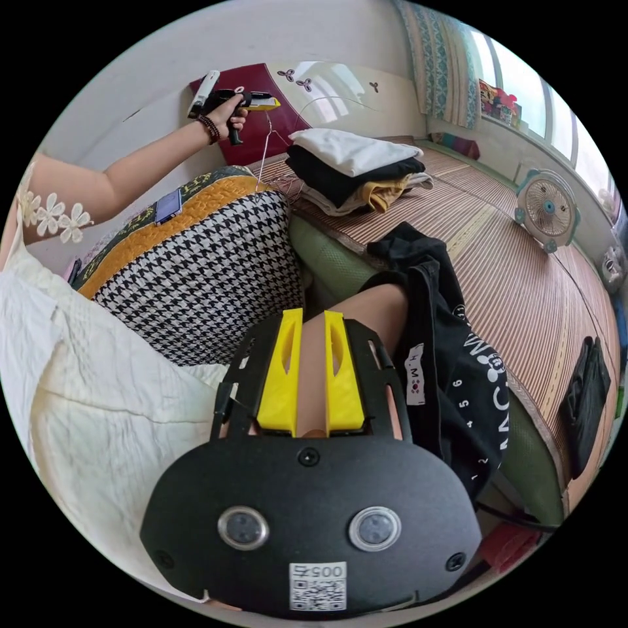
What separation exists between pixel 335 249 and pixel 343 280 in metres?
0.105

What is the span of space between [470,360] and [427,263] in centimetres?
17.5

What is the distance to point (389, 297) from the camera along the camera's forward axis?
0.308 metres

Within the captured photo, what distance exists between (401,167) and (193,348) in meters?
1.026

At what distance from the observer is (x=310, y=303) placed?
0.908 m

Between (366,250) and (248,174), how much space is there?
57.4 centimetres

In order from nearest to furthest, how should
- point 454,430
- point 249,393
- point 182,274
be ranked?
point 249,393
point 454,430
point 182,274

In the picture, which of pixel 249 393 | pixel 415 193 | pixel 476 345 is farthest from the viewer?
pixel 415 193

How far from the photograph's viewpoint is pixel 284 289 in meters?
0.779

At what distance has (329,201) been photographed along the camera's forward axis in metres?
0.542

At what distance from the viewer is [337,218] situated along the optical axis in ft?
1.947

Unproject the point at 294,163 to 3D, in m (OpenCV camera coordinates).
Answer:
(-0.078, -0.545, 0.510)

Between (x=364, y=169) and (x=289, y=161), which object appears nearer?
(x=364, y=169)

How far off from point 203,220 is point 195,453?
0.602 m

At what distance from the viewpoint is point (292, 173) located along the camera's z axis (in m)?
0.816

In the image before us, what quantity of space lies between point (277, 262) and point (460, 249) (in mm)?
637

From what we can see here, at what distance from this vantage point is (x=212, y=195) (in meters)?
0.488

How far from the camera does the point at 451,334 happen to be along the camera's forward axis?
25.5cm

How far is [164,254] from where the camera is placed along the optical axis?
0.398 meters

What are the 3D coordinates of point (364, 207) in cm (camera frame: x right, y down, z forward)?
(17.2, -40.1, 58.6)

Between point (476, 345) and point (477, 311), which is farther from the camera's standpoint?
point (477, 311)

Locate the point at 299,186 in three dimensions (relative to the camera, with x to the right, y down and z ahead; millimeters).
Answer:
(-82, -611, 728)
